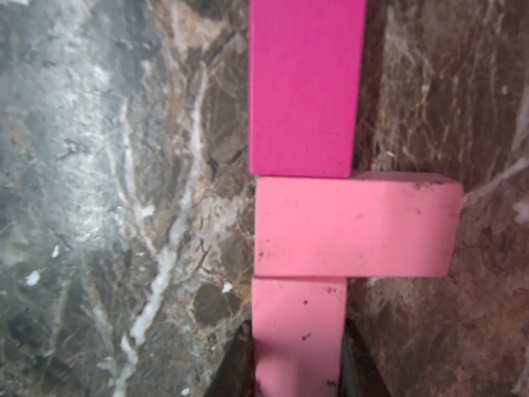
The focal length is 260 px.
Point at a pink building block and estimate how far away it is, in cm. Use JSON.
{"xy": [297, 307], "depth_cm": 8.0}
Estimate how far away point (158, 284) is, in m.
0.092
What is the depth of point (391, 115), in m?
0.085
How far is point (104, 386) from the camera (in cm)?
10.0
